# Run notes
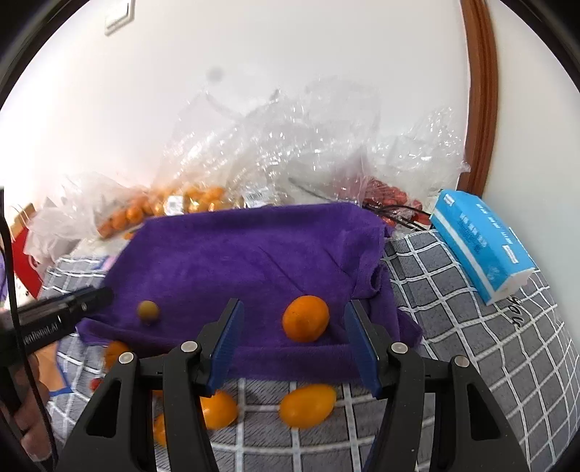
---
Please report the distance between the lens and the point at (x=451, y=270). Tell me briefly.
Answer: Looks like 21.4 cm.
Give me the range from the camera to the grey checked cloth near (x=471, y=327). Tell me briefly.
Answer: It's 15.9 cm away.
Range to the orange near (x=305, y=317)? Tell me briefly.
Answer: About 16.4 cm.
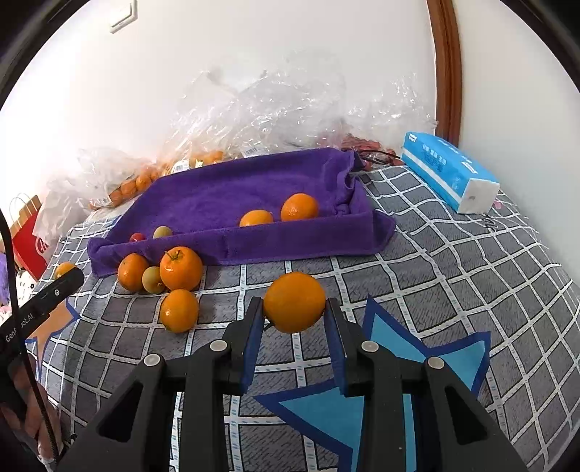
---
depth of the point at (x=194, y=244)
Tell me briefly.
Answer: It's about 19.8 cm away.
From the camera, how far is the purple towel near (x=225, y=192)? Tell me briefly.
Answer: It's roughly 32.6 cm from the lens.
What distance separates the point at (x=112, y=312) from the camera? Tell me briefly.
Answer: Approximately 17.2 cm.
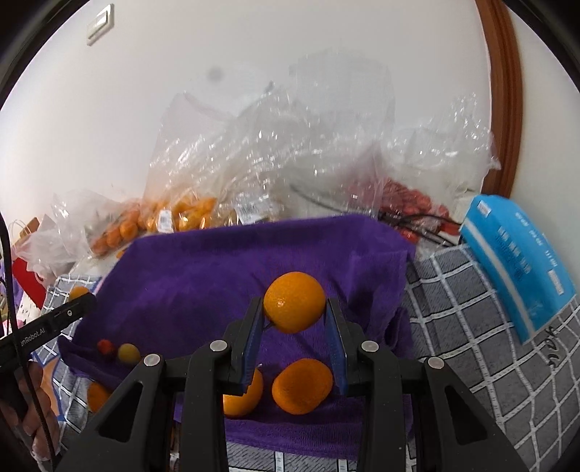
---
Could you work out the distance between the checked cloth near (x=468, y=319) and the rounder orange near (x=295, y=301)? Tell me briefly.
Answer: About 16.3 cm, straight-line.
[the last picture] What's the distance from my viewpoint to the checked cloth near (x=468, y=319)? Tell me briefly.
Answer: 14.5 cm.
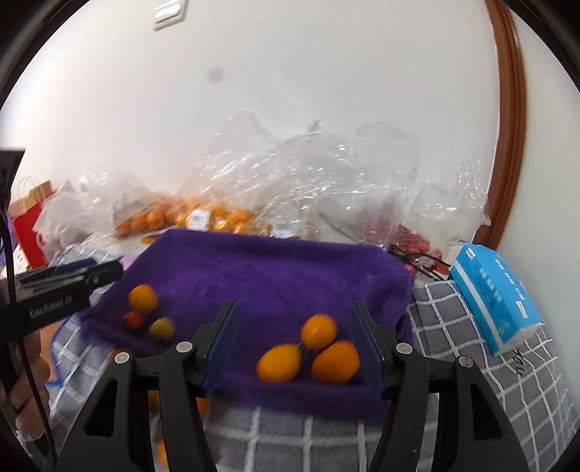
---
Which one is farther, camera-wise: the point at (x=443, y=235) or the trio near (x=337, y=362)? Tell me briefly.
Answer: The more distant is the point at (x=443, y=235).
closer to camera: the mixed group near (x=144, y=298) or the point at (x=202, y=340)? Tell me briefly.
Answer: The closer one is the point at (x=202, y=340).
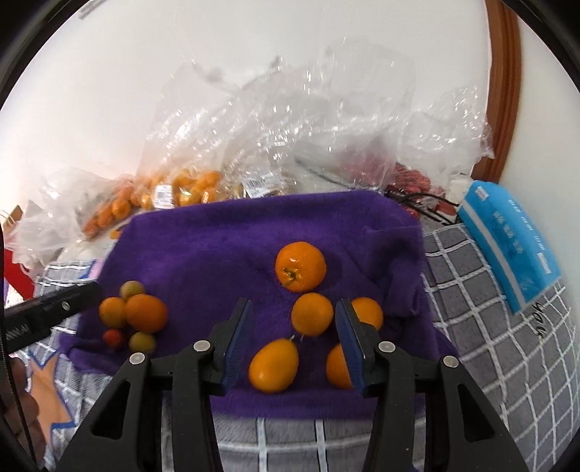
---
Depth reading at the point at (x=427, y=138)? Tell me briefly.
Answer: Somewhere near 27.1 cm.
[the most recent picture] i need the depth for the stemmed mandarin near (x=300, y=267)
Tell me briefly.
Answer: About 17.5 cm from the camera.
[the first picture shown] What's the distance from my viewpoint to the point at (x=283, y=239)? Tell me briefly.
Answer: Roughly 29.2 cm.
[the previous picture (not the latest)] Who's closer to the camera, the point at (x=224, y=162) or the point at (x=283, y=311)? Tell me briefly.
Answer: Closer: the point at (x=283, y=311)
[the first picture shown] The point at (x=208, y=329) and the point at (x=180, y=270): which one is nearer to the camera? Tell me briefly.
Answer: The point at (x=208, y=329) is in front.
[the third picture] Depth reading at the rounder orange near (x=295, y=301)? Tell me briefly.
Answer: Estimated at 10.5 cm.
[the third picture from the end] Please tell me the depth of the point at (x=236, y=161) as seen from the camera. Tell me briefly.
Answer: The depth is 28.6 cm.
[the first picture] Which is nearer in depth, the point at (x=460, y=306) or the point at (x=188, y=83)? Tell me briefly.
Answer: That would be the point at (x=460, y=306).
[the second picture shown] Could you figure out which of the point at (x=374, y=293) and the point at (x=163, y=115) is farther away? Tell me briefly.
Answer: My answer is the point at (x=163, y=115).
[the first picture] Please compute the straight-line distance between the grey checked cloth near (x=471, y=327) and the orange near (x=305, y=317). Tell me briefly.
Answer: The distance is about 16.9 cm.
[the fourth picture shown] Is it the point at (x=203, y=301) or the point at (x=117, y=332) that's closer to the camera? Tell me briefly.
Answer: The point at (x=117, y=332).
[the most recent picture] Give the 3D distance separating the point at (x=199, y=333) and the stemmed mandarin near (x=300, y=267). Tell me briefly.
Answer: Looks like 10.6 cm.
